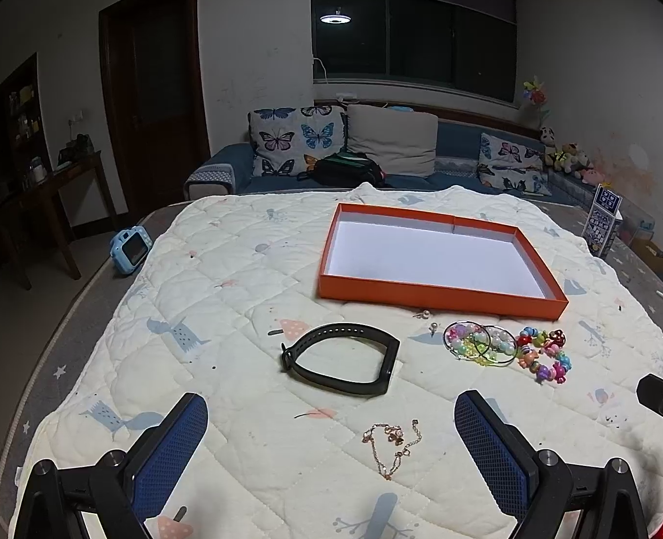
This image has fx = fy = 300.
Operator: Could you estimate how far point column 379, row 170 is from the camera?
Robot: Maybe 168.7 cm.
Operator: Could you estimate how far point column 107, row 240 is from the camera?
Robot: Maybe 209.6 cm.
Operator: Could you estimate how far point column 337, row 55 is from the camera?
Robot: Maybe 217.5 cm.
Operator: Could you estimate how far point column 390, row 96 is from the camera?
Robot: Maybe 229.0 cm.
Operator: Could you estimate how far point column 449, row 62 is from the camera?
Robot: Maybe 223.7 cm.
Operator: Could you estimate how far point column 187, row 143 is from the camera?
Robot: Maybe 196.9 cm.
